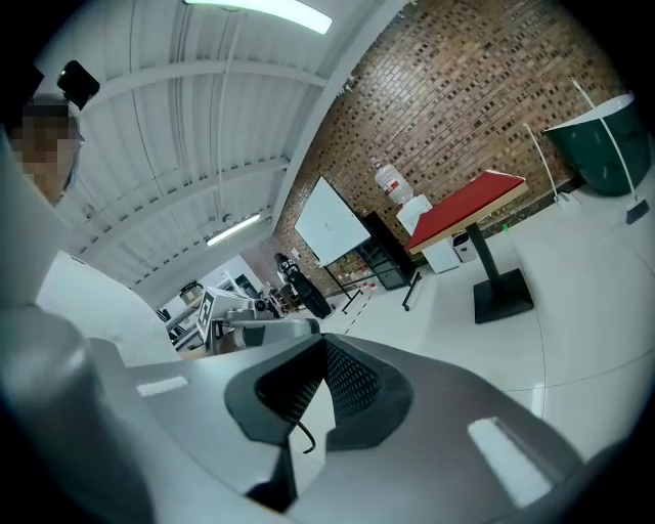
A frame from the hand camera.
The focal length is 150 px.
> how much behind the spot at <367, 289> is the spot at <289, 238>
5.4 feet.
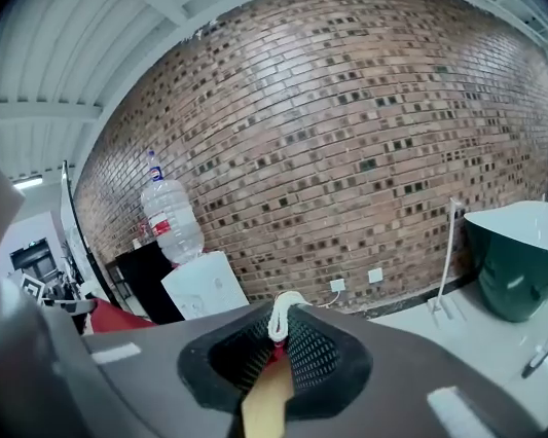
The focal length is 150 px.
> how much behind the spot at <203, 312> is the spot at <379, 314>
0.6 feet.
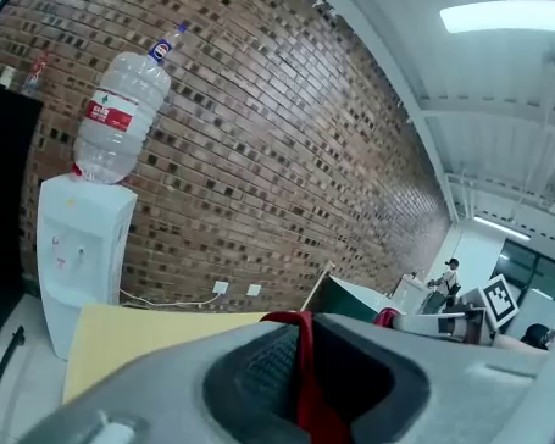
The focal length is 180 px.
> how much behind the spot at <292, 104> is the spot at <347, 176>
1.2 feet.
